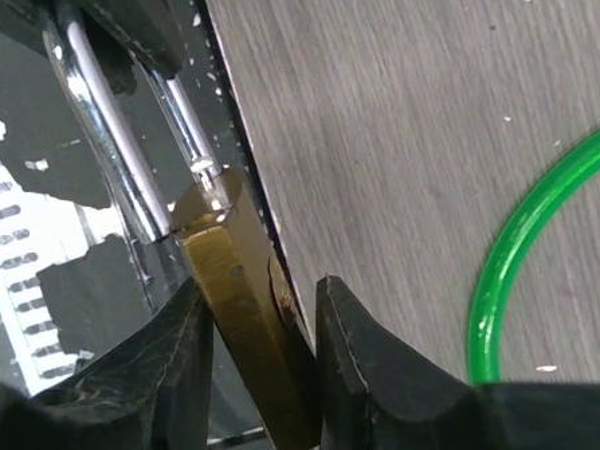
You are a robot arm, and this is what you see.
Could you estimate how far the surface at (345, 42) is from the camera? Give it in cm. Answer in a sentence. Looking through the camera, the surface at (345, 42) is about 24 cm away.
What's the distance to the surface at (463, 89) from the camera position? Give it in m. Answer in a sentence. The surface at (463, 89) appears at a camera distance of 0.24 m.
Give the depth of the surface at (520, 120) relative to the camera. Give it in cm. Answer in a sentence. The surface at (520, 120) appears at a camera distance of 24 cm.
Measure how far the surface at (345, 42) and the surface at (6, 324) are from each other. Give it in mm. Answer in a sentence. The estimated distance from the surface at (6, 324) to the surface at (345, 42) is 194 mm.
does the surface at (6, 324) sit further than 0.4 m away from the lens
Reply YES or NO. NO.
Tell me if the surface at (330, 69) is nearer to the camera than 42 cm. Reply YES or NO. YES.
